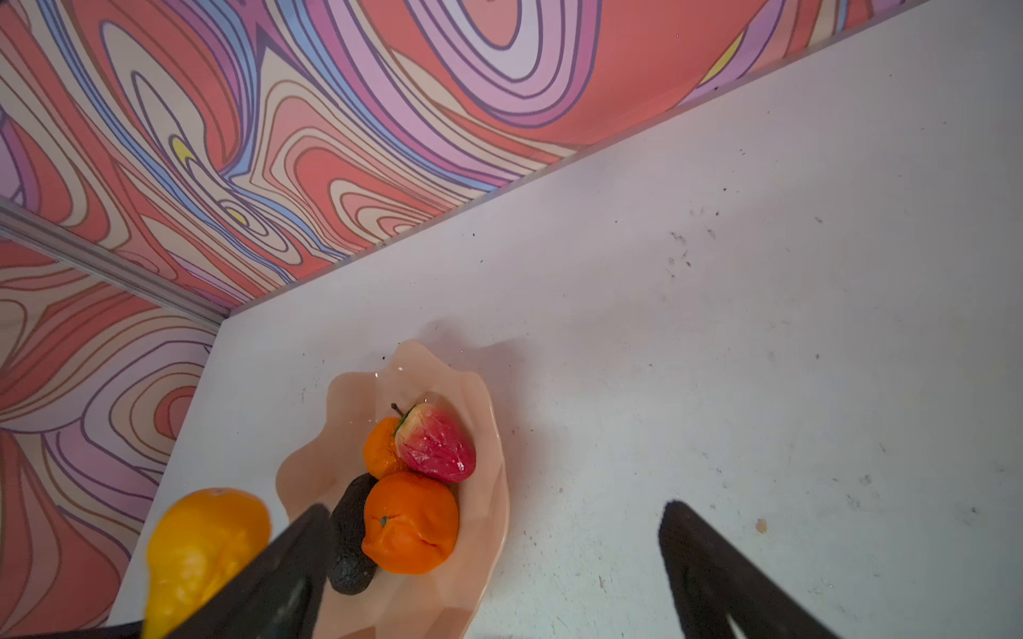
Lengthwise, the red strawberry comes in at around 7.3 cm.
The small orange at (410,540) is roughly 7.4 cm across.
